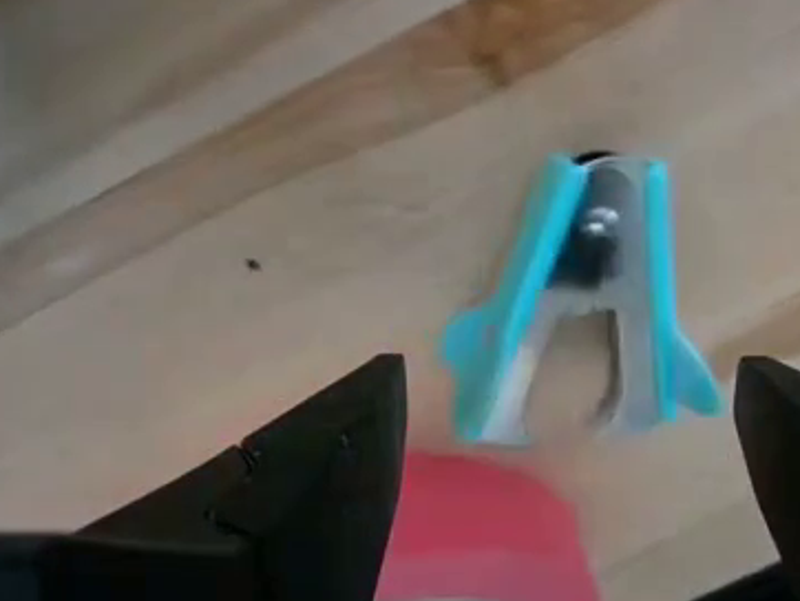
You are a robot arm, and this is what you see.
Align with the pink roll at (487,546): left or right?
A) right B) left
B
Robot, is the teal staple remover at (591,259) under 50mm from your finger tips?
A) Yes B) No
A
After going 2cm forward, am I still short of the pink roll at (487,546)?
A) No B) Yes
B
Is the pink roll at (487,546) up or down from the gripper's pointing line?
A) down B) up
A
